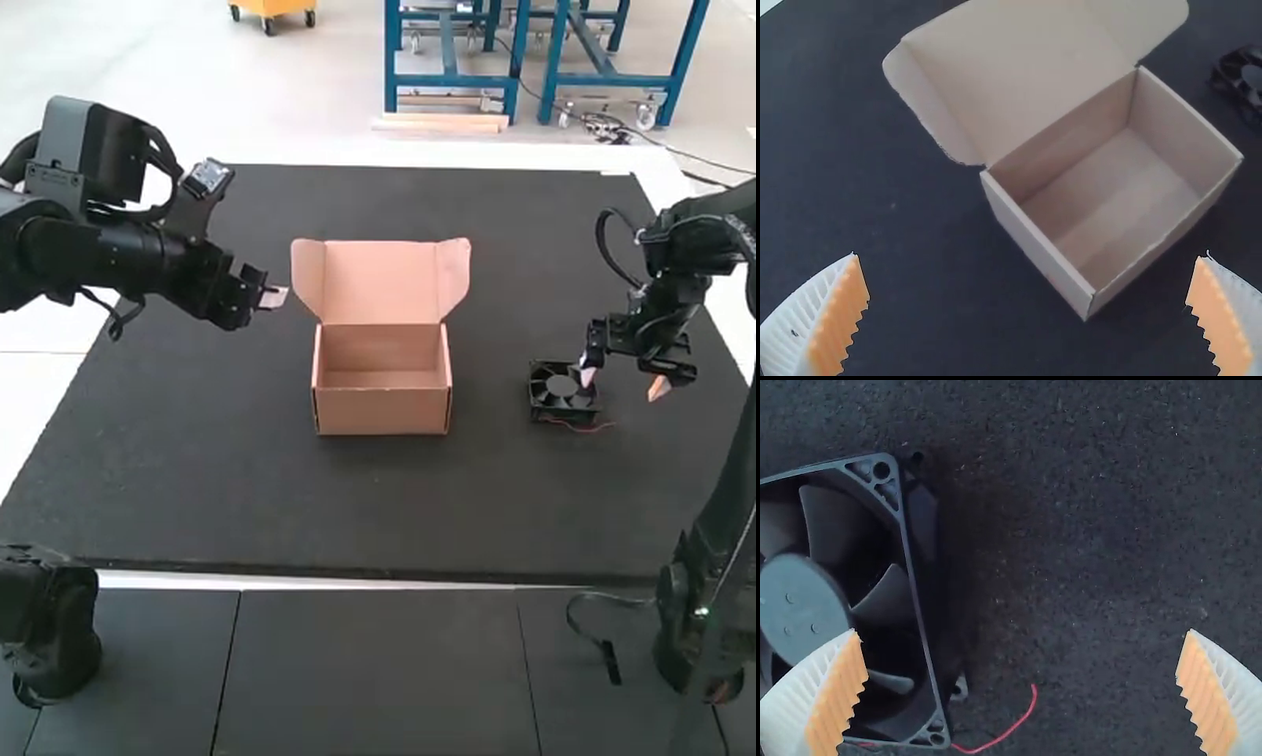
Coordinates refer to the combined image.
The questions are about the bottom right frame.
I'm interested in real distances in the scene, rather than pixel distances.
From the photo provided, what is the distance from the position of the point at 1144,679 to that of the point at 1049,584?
5.0 centimetres

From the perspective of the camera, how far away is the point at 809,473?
0.336 ft

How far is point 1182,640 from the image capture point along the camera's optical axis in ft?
0.46

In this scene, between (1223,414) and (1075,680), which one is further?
(1075,680)

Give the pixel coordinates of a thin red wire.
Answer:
(1012, 728)

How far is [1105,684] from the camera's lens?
14.9cm

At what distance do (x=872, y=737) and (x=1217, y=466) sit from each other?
14.4 cm

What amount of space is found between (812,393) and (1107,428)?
0.339ft

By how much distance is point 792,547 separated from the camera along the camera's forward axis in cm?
11.4

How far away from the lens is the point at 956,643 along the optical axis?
0.15 metres

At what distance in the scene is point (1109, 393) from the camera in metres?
0.12

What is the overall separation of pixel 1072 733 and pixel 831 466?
0.13m

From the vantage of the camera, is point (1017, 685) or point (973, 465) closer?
point (973, 465)

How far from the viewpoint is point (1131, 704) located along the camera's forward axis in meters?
0.15

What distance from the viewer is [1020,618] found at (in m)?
0.14

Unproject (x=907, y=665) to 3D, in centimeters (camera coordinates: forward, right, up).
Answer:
(12.6, -3.3, -2.7)

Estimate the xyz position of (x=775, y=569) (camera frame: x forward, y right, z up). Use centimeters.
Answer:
(11.4, -7.5, 0.3)
